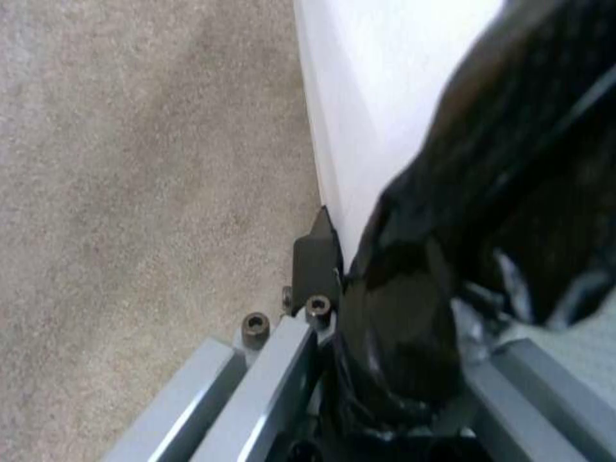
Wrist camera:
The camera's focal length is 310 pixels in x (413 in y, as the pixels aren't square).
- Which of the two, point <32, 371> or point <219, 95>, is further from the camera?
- Point <219, 95>.
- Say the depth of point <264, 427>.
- 6.6 centimetres.
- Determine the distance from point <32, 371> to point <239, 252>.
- 17.8 centimetres.
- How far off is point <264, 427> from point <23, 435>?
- 28.3 centimetres.
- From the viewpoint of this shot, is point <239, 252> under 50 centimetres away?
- Yes.
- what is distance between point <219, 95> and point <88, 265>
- 16.7 centimetres.
